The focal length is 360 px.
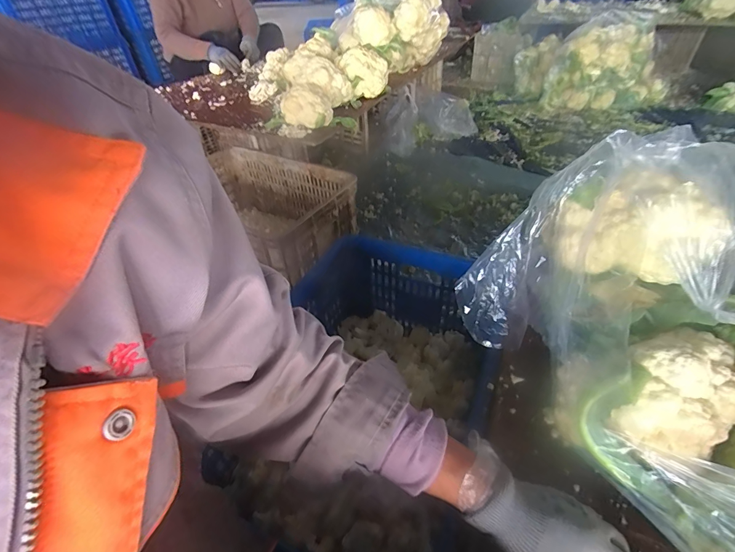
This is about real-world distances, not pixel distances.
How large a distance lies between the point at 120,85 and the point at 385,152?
171.7 cm

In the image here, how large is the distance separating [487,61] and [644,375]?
107.75 inches

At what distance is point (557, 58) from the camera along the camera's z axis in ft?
6.187

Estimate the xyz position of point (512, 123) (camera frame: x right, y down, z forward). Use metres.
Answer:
(0.792, -0.832, 1.955)

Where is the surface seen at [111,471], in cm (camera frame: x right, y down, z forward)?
(-10.4, 7.9, 14.5)

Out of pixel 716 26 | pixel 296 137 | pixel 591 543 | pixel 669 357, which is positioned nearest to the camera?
pixel 591 543

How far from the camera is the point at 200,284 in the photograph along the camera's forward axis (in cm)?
19.7

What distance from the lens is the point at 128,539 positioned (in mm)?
155

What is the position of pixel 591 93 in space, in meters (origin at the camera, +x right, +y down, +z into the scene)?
(1.106, -0.902, 1.769)

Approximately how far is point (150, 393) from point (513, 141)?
186.2cm

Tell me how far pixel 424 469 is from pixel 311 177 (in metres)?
0.975

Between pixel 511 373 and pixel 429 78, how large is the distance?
2.331 m

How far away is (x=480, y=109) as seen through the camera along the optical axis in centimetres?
219.6

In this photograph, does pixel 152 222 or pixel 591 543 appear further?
pixel 591 543

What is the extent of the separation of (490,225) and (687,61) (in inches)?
61.95

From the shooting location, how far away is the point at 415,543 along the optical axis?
17.61 inches

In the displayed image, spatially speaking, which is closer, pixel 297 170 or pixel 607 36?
pixel 297 170

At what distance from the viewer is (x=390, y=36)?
1.442 m

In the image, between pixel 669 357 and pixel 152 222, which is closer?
pixel 152 222

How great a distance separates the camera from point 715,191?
1.132 ft

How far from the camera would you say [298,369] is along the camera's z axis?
11.97 inches

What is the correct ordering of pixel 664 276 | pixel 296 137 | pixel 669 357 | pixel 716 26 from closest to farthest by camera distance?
pixel 669 357
pixel 664 276
pixel 296 137
pixel 716 26

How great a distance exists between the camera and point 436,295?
77.5cm
